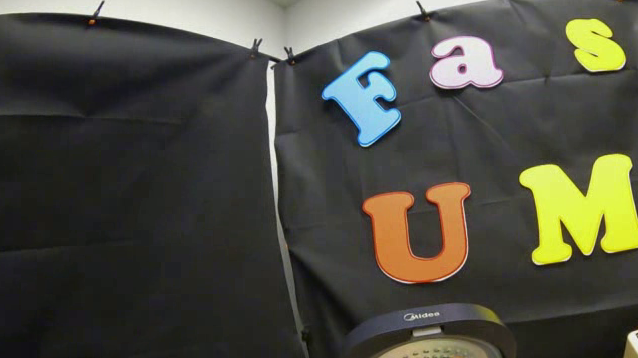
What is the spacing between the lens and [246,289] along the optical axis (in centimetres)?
88.3

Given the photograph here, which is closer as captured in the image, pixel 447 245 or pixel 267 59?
pixel 447 245

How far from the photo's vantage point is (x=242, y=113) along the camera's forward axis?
108.9 centimetres

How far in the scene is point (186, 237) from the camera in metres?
0.813

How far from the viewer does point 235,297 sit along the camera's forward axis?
2.785 ft

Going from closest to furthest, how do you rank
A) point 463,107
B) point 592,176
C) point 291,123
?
point 592,176, point 463,107, point 291,123

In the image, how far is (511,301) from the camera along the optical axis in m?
0.625

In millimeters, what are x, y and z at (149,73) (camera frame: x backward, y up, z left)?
(-859, 390, 539)

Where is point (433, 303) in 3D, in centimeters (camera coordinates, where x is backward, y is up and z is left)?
(-75.5, -37.7, -30.1)

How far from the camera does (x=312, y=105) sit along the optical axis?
1.134 m

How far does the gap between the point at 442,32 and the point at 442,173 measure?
578 mm

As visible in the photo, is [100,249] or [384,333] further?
[100,249]

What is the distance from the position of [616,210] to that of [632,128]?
27.6 cm

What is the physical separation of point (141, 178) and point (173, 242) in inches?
8.39

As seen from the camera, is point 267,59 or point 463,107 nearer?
point 463,107

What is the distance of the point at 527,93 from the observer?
74.7 centimetres

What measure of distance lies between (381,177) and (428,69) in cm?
43.1

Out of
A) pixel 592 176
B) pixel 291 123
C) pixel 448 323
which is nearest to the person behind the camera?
pixel 448 323

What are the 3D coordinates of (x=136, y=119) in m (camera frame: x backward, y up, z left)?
(-0.800, 0.209, 0.525)

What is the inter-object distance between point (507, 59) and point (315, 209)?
821 millimetres

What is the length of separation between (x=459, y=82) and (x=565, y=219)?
54.9 centimetres

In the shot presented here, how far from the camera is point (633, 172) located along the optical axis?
0.524m

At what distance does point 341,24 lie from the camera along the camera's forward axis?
1.535 meters
